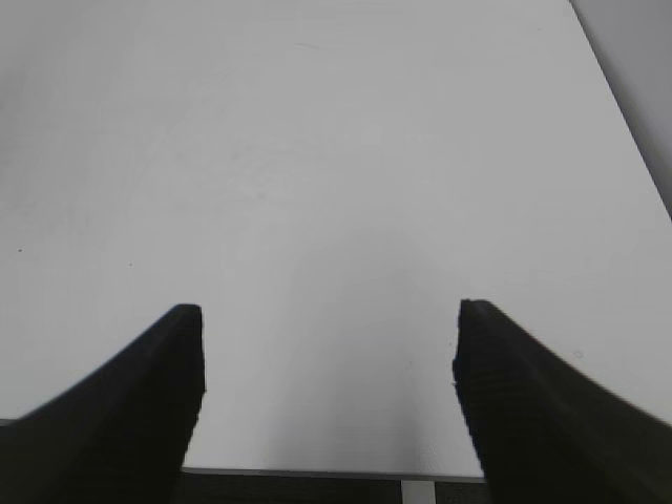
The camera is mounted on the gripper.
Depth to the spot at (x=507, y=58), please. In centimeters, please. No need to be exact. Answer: 57
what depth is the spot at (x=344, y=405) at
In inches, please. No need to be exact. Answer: 13
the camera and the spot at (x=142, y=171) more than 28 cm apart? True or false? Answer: true
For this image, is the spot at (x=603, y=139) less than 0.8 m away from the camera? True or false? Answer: true
